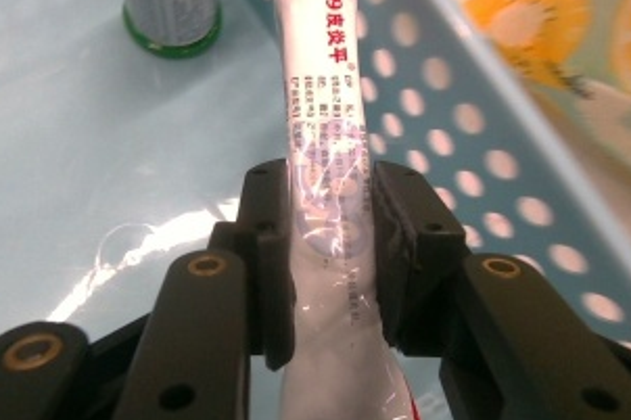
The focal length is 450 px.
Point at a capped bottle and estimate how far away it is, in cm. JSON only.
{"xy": [172, 13], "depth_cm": 16.1}
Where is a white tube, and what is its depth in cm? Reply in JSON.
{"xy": [324, 201], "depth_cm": 9.6}
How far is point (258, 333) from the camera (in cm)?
8.6
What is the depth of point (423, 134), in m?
0.141
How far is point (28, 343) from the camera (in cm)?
6.1
